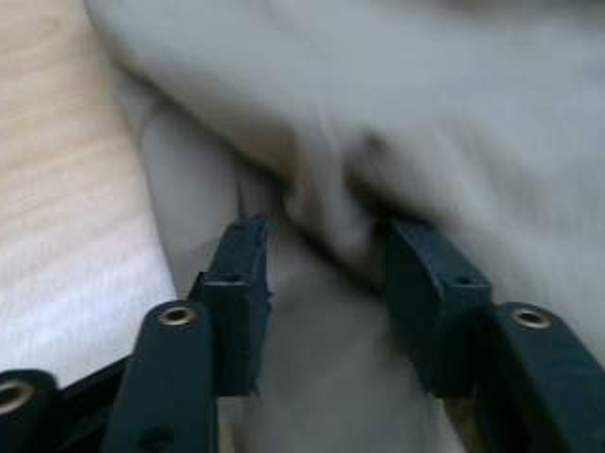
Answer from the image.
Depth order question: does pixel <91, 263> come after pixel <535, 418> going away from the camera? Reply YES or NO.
YES
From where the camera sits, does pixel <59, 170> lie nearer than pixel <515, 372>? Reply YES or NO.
NO
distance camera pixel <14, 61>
Around 14.9 cm
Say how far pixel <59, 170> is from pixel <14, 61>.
Around 5.6 cm
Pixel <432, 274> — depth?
Around 7.8 cm
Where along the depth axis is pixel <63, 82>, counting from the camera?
Around 14.9 cm
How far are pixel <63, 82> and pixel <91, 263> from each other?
Around 7.6 cm
